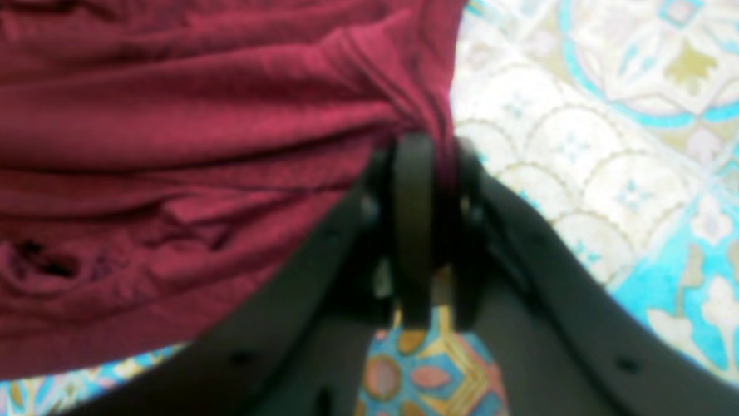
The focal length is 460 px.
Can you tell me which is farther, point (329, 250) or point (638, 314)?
point (638, 314)

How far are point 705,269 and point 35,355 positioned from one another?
11.46 inches

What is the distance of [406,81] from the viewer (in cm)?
17.3

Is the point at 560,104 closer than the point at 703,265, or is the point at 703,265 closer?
the point at 703,265

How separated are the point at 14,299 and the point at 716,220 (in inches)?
12.06

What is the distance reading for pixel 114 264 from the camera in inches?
8.89

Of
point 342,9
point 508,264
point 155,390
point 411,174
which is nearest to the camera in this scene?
point 155,390

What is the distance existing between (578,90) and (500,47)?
1.50 inches

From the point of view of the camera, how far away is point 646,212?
0.489 feet

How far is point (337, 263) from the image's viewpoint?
0.256 feet

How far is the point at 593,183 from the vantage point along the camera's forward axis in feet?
0.52

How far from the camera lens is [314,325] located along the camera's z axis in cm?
6.7

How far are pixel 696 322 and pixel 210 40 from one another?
222 millimetres

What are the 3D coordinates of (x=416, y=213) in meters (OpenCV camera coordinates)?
(0.010, 0.001, 0.095)

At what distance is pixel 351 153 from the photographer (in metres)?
0.18

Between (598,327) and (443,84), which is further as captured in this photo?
(443,84)

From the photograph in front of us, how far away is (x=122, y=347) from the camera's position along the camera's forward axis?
0.22m

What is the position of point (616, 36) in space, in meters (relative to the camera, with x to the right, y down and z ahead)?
(0.095, -0.066, 0.161)

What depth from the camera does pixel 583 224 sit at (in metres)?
0.16

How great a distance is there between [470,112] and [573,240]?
0.07 meters

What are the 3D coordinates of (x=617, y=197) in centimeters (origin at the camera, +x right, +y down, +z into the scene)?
(9.0, -0.4, 15.4)

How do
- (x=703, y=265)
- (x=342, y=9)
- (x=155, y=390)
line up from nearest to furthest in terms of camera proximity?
(x=155, y=390)
(x=703, y=265)
(x=342, y=9)

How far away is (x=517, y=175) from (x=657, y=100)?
0.187 ft
